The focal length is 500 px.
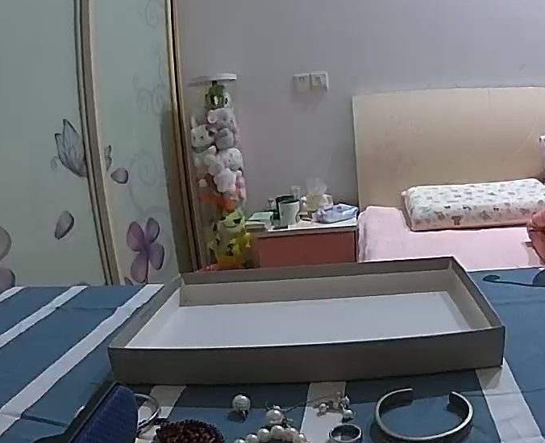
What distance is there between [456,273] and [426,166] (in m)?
1.903

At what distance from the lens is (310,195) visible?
2.397 meters

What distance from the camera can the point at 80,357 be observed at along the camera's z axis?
0.468 m

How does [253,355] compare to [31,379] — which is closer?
[253,355]

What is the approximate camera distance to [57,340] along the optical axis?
519 mm

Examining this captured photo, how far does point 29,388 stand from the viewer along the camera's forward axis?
407 mm

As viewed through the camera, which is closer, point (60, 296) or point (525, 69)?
point (60, 296)

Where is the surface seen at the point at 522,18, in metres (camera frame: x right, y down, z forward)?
(1.232, -1.052, 2.154)

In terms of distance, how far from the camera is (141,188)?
2.122 m

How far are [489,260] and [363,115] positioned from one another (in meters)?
1.087

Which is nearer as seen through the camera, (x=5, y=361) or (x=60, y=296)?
(x=5, y=361)

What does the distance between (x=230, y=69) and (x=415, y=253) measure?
4.588 feet

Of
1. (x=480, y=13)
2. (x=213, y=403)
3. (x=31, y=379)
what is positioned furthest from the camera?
(x=480, y=13)

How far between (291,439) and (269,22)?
94.32 inches

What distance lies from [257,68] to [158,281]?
1.156 m

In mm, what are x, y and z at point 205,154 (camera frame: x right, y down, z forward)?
(-328, -321, 2377)

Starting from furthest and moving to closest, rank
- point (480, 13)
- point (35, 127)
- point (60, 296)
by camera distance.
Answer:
point (480, 13) → point (35, 127) → point (60, 296)

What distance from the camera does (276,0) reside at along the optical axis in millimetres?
2377

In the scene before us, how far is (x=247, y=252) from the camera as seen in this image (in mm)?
2407

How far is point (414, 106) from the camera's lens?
90.55 inches

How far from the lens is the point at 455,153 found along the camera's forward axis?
228.2cm

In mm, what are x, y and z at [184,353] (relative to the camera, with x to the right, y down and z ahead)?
(-73, 105, 389)

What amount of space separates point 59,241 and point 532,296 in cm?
145.0
